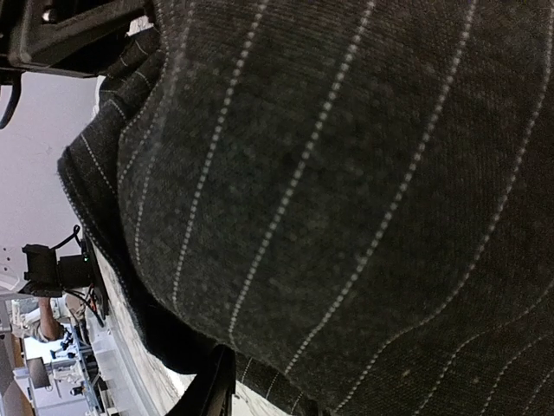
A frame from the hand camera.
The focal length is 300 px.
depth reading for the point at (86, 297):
473mm
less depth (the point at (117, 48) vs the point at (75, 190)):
the point at (75, 190)
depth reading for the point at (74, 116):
495mm
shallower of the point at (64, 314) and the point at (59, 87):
the point at (59, 87)
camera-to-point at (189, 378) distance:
197mm
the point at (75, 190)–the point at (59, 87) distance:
565mm
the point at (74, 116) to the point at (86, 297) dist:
356mm
